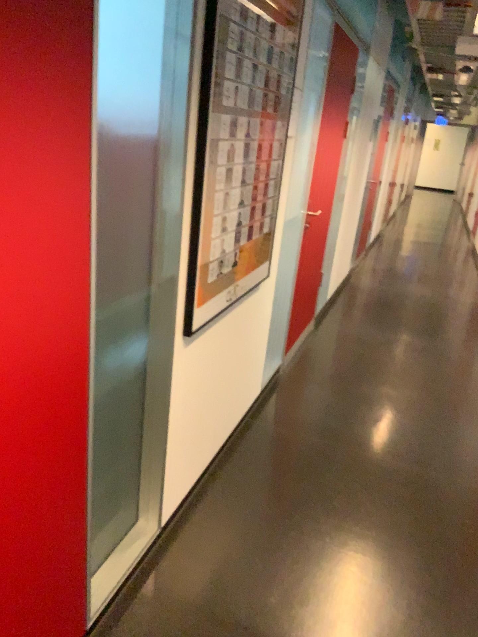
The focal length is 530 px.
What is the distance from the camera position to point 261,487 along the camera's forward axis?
2.41 m

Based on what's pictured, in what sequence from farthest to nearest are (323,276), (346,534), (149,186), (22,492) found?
1. (323,276)
2. (346,534)
3. (149,186)
4. (22,492)

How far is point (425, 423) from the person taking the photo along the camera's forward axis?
312cm

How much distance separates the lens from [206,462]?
8.05 ft

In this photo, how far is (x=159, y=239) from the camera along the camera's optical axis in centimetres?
162

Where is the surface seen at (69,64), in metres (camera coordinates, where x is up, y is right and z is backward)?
(0.47, -0.32, -1.00)

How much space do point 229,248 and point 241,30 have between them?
0.74 meters

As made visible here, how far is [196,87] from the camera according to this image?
4.96ft

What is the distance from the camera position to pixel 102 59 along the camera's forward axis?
119 cm

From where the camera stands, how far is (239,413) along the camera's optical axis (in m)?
2.81

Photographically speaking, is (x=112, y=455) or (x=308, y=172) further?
(x=308, y=172)

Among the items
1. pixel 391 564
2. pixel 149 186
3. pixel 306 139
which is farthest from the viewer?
pixel 306 139

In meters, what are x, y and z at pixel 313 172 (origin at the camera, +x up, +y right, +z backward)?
(0.87, 0.47, -3.31)

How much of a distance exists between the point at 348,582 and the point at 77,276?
153cm

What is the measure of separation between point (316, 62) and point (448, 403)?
86.4 inches

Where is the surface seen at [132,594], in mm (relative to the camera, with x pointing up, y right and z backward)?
(-955, -358, -1797)

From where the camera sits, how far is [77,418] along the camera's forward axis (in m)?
1.28

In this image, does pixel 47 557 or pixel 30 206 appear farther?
pixel 47 557

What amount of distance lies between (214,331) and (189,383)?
25 cm

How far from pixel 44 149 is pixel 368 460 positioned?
2.26 meters

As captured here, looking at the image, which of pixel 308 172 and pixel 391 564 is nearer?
pixel 391 564

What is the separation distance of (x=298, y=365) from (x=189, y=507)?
170 cm

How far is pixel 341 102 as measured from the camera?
3707 millimetres
